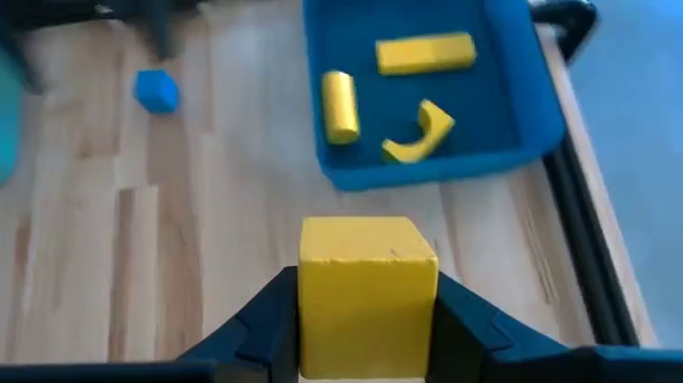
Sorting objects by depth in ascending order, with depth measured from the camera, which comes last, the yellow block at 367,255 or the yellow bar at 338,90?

the yellow bar

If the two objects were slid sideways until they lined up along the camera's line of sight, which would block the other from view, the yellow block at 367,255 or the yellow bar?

the yellow block

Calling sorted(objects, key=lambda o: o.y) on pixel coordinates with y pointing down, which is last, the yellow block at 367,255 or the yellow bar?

the yellow block

